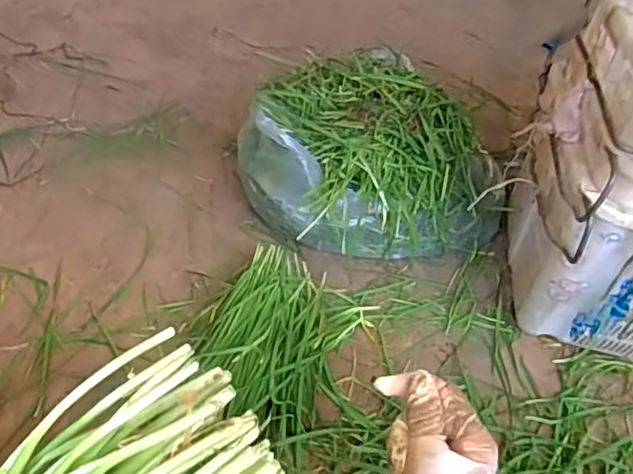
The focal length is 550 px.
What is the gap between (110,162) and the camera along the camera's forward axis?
1.261 metres

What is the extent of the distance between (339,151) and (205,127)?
1.804ft

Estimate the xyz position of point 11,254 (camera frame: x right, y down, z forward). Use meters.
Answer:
(-0.594, 0.034, 1.050)

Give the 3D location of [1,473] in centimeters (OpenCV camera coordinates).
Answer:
(-14.7, 11.1, 25.1)

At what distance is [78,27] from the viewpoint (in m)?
1.663

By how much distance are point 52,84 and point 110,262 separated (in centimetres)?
67.3

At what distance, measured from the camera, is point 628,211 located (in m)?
0.778

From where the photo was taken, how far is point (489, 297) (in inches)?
43.41

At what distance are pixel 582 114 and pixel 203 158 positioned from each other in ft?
2.680

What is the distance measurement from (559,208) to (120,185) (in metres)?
0.892

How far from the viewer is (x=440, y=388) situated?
0.345 m

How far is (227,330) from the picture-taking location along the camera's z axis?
93.2 cm

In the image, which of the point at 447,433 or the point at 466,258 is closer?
the point at 447,433

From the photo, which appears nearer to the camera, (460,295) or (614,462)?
(614,462)

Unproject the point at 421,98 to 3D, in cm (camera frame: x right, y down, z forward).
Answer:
(21.1, -27.9, 111.1)

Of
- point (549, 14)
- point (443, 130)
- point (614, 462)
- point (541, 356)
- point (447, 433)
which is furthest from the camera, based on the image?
point (549, 14)

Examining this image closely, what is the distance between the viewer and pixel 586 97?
85.7 cm

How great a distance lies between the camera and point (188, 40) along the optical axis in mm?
1672

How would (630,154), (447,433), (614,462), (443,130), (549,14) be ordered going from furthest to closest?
(549,14) → (443,130) → (614,462) → (630,154) → (447,433)

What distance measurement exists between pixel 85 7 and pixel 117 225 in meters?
0.987

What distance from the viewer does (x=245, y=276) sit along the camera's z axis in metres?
0.994

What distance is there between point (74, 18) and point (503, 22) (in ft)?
5.474
